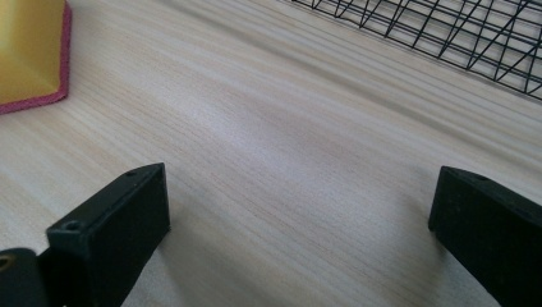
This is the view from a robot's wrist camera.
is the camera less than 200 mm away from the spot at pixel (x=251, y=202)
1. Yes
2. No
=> 1
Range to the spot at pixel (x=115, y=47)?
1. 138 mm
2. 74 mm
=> 1
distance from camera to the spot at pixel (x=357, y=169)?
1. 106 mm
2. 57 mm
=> 1
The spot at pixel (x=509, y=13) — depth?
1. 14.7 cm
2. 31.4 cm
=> 1
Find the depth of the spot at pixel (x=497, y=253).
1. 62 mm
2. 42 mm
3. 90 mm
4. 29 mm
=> 1
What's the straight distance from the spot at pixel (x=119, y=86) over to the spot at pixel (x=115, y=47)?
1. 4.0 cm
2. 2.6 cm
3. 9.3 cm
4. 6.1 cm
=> 2
